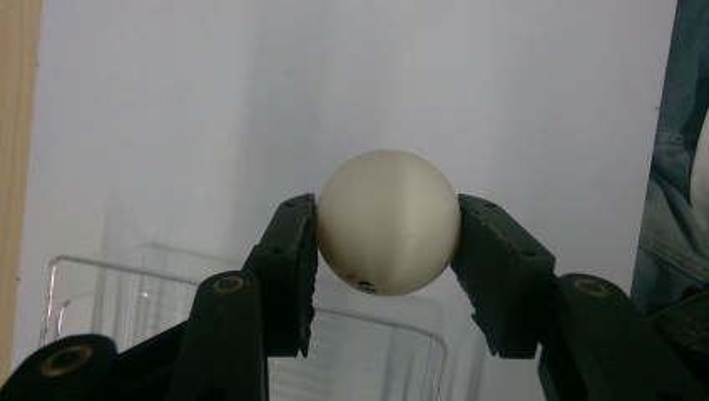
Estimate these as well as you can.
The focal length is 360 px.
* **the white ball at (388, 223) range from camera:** 76 millimeters
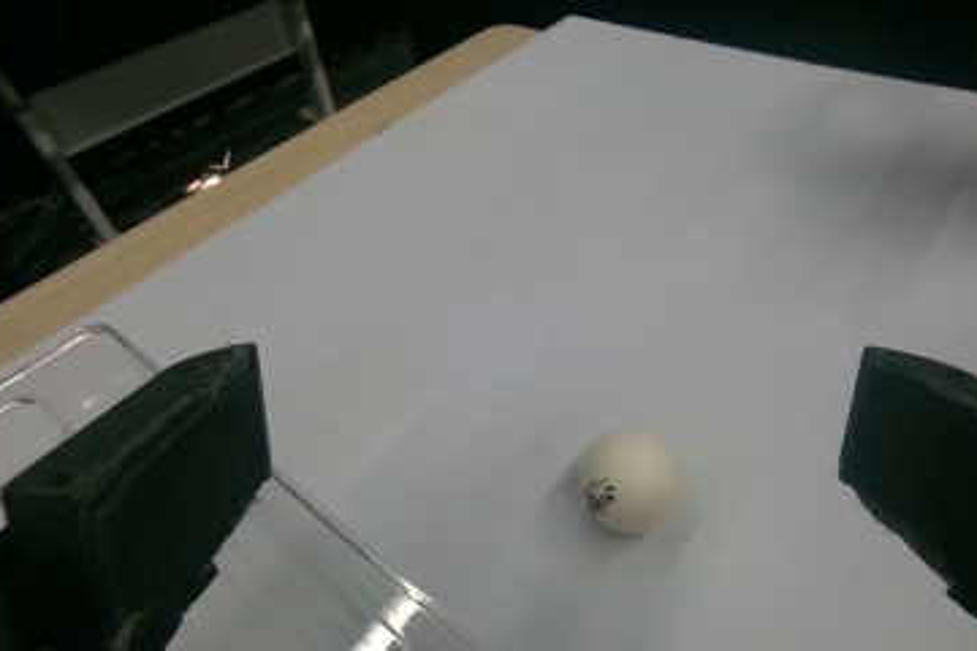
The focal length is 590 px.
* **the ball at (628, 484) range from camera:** 221 millimeters
